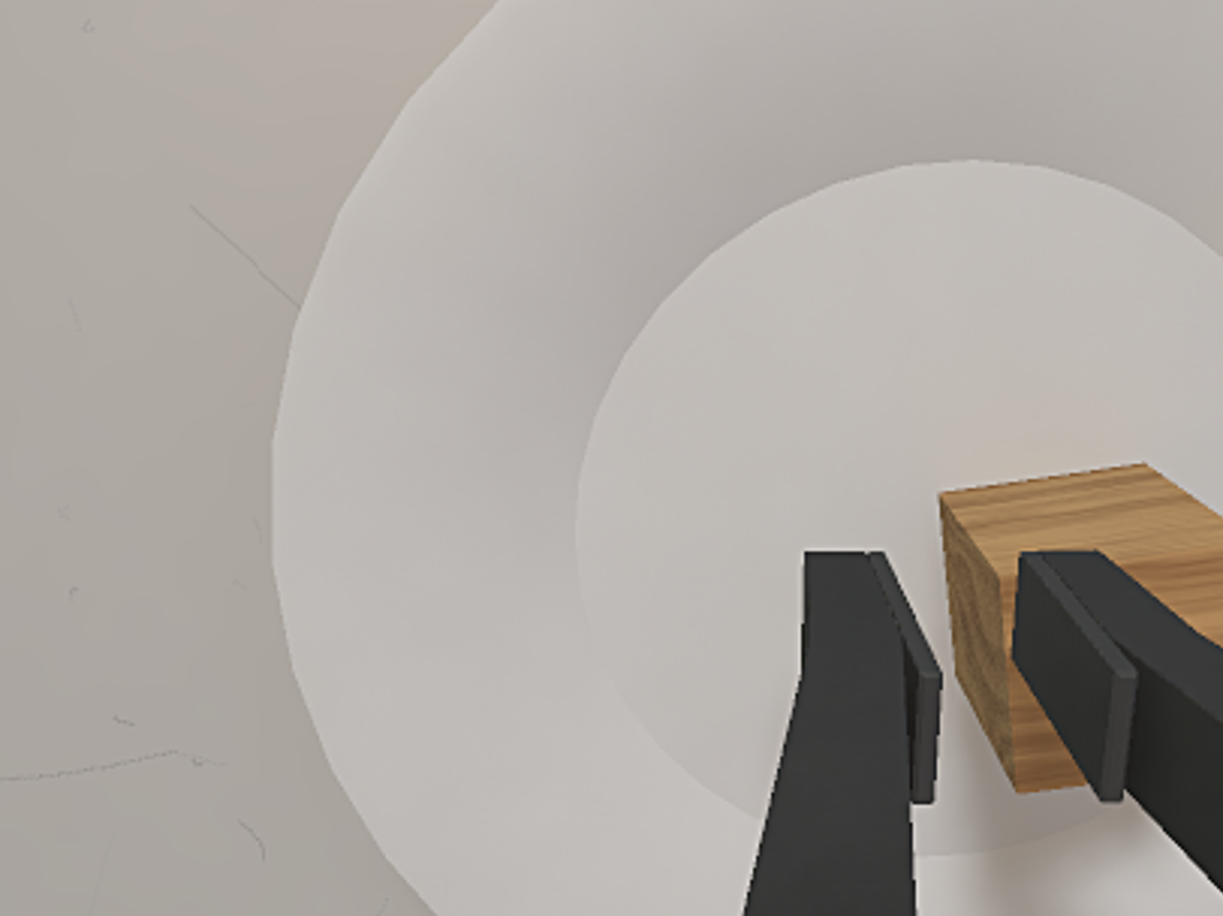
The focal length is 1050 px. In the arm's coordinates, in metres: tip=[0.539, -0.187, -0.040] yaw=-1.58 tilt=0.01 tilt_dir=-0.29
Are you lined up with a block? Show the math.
Block: pixel (1113, 525)
Where the gripper would land: (895, 515)
Error right in the image ≈ 0.025 m
Error up in the image ≈ 0.006 m
Image right, in the arm's axes = (cos(yaw), sin(yaw)) = (cos(-1.58), sin(-1.58)) = (-0.009, -1.000)
Image up, in the arm's axes = (-sin(yaw), cos(yaw)) = (1.000, -0.009)
Move = error right * image right + error up * image up = 0.025 * (-0.009, -1.000) + 0.006 * (1.000, -0.009) = (0.006, -0.025) m
New position = tip + move = (0.539, -0.187) + (0.006, -0.025) = (0.545, -0.212) m
Length of the move = sqrt(0.006^2 + (-0.025)^2) = 0.026 m
Lined up (within 0.02 m)? 0.026 >= 0.02, so no
